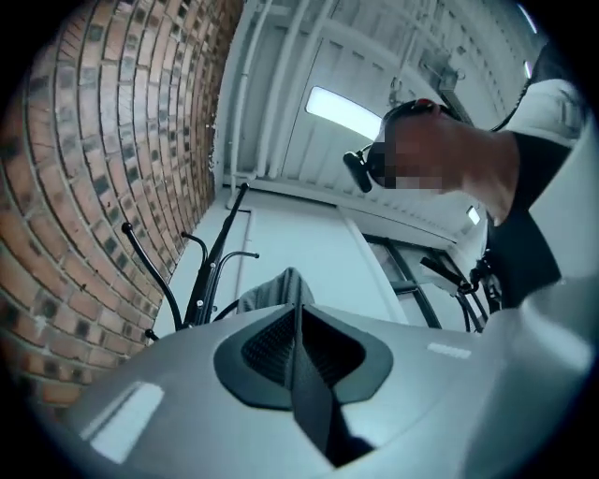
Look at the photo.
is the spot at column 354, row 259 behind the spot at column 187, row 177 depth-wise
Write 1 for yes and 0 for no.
1
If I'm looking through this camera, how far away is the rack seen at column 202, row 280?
255 millimetres
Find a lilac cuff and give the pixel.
I'd need a view that shows the lilac cuff, and this one doesn't.
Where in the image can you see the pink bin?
I can't see the pink bin here.
